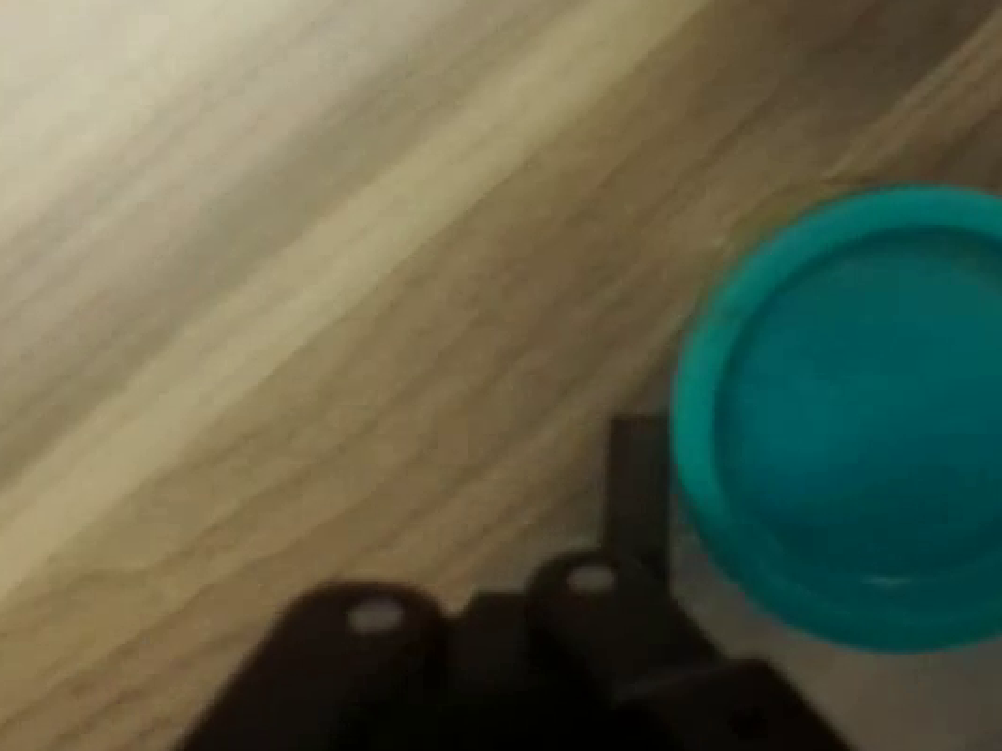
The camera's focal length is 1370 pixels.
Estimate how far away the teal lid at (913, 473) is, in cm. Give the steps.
Actual size ≈ 4.8 cm
Edge pixels: (913, 188), (913, 648)
Apparent size = 648 - 188 = 460 px
Distance from the camera = focal length · actual size / apparent size = 1370 · 4.8 / 460 = 14.3 cm
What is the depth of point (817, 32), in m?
0.186
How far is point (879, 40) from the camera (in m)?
0.187
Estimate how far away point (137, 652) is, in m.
0.203
